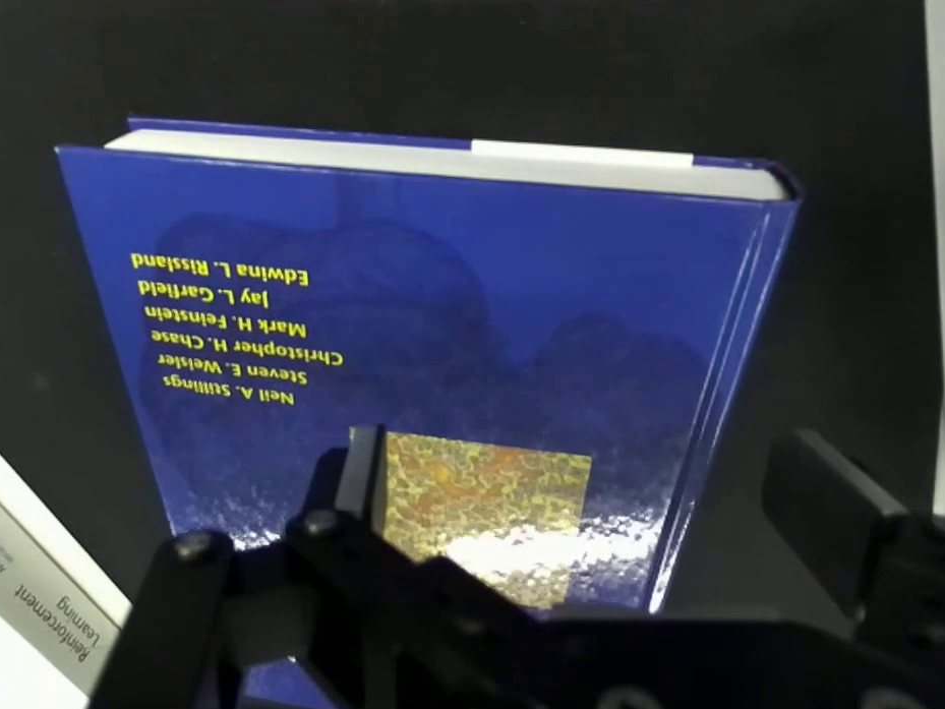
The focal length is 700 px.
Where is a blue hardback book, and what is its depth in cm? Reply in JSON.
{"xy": [493, 296], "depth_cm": 18.4}
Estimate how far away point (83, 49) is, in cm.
20.2
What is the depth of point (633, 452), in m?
0.206
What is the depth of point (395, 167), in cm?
17.3
